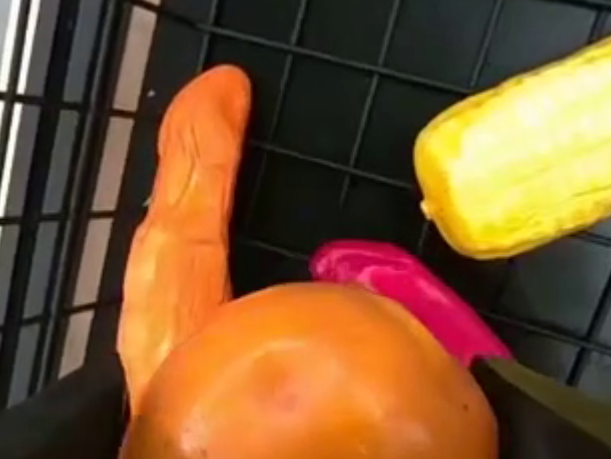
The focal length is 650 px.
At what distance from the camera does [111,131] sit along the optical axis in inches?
7.46

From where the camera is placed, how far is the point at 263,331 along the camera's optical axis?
0.282 ft

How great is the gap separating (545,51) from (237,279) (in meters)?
0.106

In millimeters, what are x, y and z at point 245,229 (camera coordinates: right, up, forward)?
(-19, 0, 198)

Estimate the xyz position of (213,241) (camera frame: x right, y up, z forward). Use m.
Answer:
(-0.024, -0.003, 0.166)

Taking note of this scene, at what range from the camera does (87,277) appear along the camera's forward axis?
201 mm

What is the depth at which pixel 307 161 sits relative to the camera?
0.192 metres

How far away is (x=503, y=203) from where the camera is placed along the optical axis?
0.476 ft

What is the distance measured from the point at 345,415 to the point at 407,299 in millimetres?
80

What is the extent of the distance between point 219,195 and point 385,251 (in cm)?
4.5

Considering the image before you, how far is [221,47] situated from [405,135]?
2.33 inches

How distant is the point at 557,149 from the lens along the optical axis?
142 millimetres

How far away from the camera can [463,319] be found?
0.156m

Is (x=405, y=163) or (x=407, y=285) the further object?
(x=405, y=163)

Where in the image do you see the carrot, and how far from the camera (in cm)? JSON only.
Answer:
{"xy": [185, 211], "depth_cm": 16.7}

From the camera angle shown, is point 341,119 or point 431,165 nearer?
point 431,165

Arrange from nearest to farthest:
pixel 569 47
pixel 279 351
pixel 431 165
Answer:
pixel 279 351
pixel 431 165
pixel 569 47

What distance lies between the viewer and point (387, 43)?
18.3 cm

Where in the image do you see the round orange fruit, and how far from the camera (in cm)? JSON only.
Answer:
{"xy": [313, 453], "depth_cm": 7.7}
